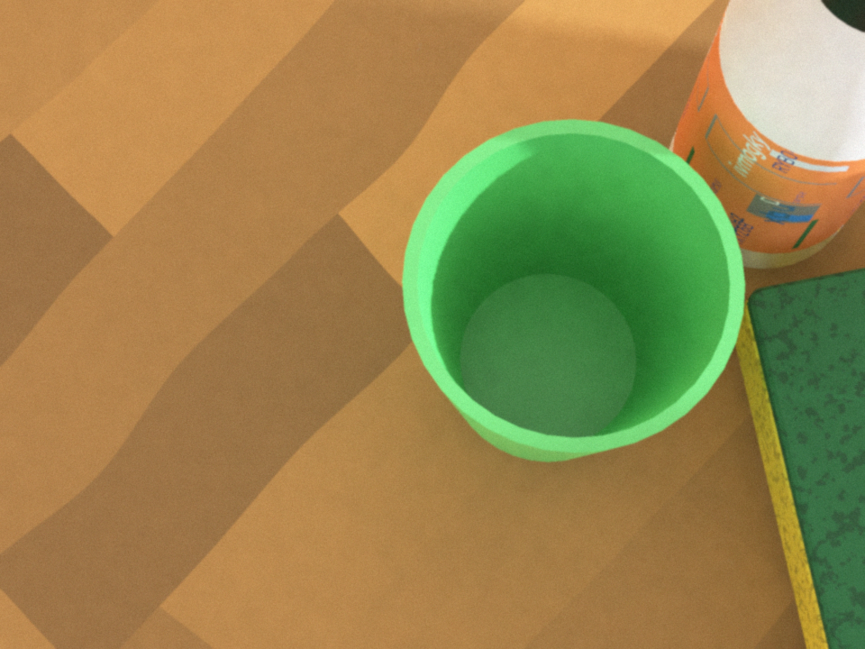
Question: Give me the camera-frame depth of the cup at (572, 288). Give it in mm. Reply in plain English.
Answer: It's roughly 480 millimeters from the lens.

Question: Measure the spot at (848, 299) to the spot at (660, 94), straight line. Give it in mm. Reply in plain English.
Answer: Roughly 77 millimeters.

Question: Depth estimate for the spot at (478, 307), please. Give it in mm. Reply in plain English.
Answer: 479 millimeters from the camera.

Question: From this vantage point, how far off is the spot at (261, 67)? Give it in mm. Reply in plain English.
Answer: Depth: 496 millimeters.

